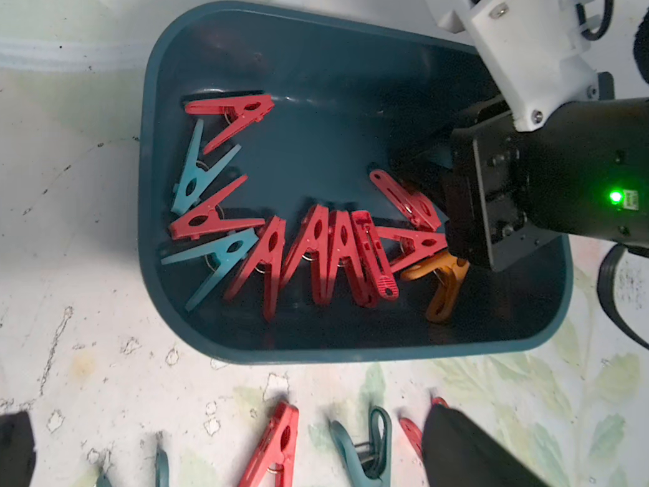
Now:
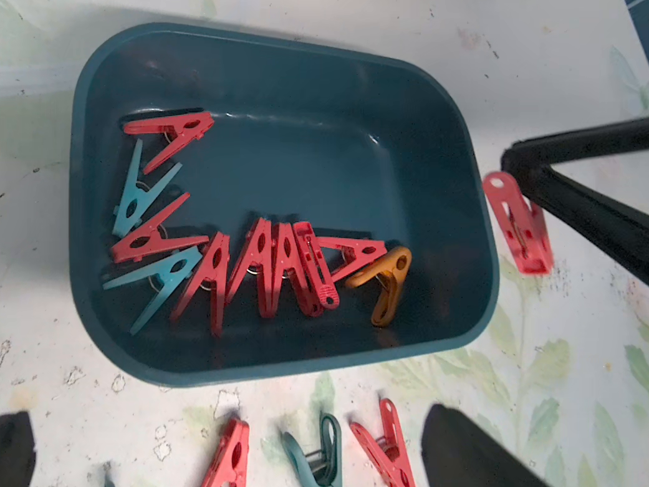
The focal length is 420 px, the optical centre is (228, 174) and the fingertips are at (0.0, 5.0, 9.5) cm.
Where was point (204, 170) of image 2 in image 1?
[262, 153]
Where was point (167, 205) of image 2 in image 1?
[225, 186]
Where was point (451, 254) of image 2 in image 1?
[517, 254]
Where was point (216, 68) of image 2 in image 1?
[279, 50]
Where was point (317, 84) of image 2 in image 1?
[380, 69]
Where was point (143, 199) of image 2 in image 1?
[202, 178]
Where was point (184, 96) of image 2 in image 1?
[246, 77]
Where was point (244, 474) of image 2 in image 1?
[292, 457]
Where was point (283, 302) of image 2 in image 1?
[338, 290]
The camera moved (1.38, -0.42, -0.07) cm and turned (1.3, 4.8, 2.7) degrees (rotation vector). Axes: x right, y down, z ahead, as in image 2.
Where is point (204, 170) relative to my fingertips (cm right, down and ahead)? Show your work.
Same point in image 1: (262, 153)
Lens distortion: small
Without the rotation = (262, 153) rotated by (-1.3, -4.8, -2.7) degrees = (226, 162)
Disparity in x = 226 - 204 = 22 px
Pixels from centre = 226 - 228 = -2 px
Depth = (focal length * move right - pixels from centre * move ahead) / disparity = (420 * 1.38 - (-2) * (-0.07)) / 22 = (579.6 - 0.14) / 22 = 579.46 / 22 = 26.3 cm
Right of the camera = (x - centre x) * depth / focal length = (204 - 228) * 26.3 / 420 = -1.5 cm
Down from the camera = (y - centre y) * depth / focal length = (170 - 174) * 26.3 / 420 = -0.3 cm
Offset = (right, down, depth) - fingertips = (-1.5, -0.3, 26.3) - (0.0, 5.0, 9.5) = (-1.5, -5.3, 16.8) cm
Between the fingers? no
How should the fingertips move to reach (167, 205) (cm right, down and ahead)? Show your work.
Same point in image 1: (225, 186)
Lens distortion: small
Without the rotation = (225, 186) rotated by (-1.3, -4.8, -2.7) degrees = (190, 197)
Disparity in x = 190 - 167 = 23 px
Pixels from centre = 190 - 228 = -38 px
Depth = (focal length * move right - pixels from centre * move ahead) / disparity = (420 * 1.38 - (-38) * (-0.07)) / 23 = (579.6 - 2.66) / 23 = 576.94 / 23 = 25.1 cm
Right of the camera ~ -3.6 cm
Down from the camera ~ 1.7 cm
Offset = (right, down, depth) - fingertips = (-3.6, 1.7, 25.1) - (0.0, 5.0, 9.5) = (-3.6, -3.3, 15.6) cm
Between the fingers? no
